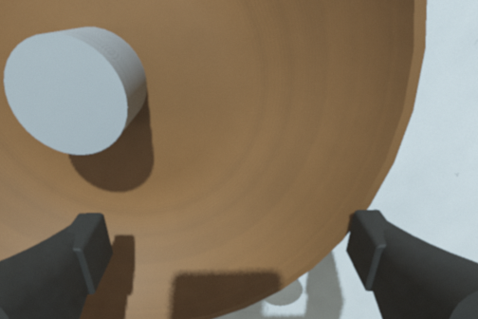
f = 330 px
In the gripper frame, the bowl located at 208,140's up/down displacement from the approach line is 0.020 meters up.
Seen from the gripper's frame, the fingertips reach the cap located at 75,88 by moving 0.044 meters left, 0.046 meters up and 0.005 meters forward.
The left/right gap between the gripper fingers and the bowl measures 0.008 meters left.
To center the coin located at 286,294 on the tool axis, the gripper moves 0.032 meters right and 0.069 meters down.
